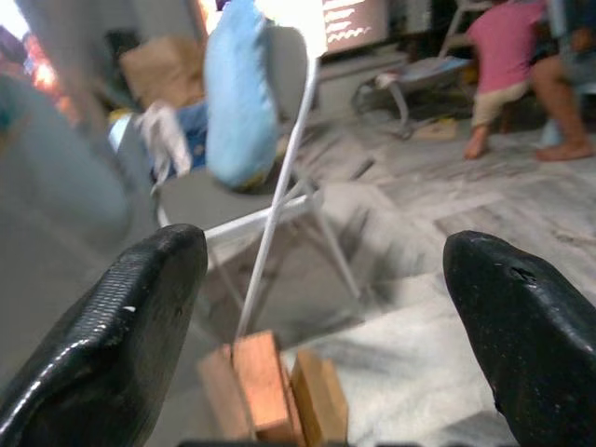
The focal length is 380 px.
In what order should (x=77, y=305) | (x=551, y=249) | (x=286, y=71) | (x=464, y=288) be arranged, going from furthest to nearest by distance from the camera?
(x=551, y=249)
(x=286, y=71)
(x=464, y=288)
(x=77, y=305)

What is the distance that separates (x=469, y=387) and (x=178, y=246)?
0.952 meters

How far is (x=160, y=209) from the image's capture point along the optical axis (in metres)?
0.931

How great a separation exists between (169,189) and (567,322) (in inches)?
40.63

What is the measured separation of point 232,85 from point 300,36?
19.9 cm

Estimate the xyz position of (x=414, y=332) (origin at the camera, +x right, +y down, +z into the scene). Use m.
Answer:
(0.297, 0.290, 0.990)

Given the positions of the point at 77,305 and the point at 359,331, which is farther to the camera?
the point at 359,331

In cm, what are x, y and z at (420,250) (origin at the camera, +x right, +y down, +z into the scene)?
(39.3, 9.5, 125.0)

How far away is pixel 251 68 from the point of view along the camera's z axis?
2.840ft

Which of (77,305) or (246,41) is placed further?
(246,41)

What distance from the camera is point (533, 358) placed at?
0.216 ft

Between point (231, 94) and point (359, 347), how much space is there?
704 mm

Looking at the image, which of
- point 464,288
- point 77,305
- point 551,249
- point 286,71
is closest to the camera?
point 77,305

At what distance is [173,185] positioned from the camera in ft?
3.353

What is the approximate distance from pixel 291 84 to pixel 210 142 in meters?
0.285

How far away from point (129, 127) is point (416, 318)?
863 mm

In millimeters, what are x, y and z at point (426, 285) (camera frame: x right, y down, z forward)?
(371, 187, 1120)

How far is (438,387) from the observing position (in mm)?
866

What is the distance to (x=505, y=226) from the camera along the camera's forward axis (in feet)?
4.230

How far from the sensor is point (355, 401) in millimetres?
871

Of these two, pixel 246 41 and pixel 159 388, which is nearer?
pixel 159 388

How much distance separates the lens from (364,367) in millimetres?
933

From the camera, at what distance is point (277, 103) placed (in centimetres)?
86.5
